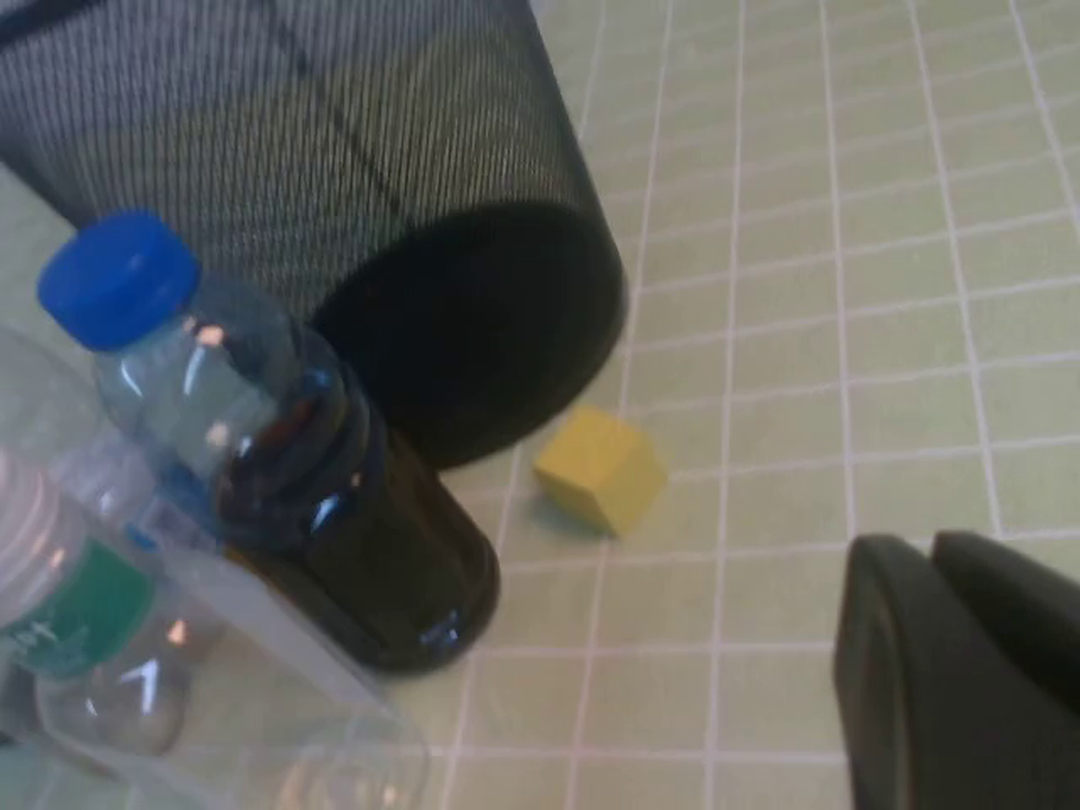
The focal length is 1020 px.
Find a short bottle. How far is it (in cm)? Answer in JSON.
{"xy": [242, 409], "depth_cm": 31.6}
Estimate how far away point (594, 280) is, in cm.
46.1
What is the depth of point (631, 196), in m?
0.58
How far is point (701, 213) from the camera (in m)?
0.54
